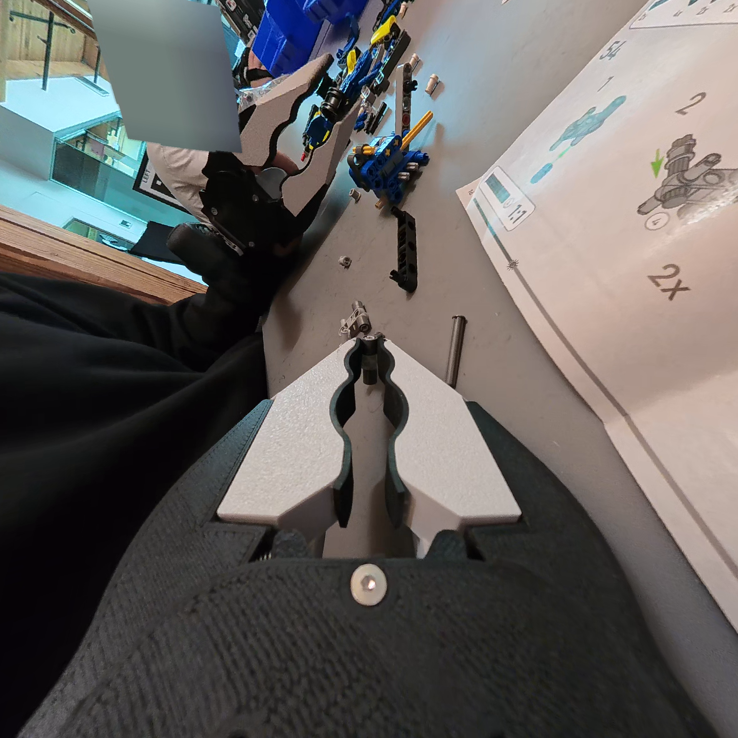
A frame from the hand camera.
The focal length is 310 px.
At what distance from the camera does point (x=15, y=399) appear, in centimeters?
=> 22.0
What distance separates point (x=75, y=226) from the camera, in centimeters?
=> 376.4
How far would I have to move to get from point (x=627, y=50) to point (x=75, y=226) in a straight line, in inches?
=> 213.4
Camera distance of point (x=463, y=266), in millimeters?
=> 148
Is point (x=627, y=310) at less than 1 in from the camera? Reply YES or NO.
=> NO.
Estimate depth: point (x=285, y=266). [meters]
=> 0.367
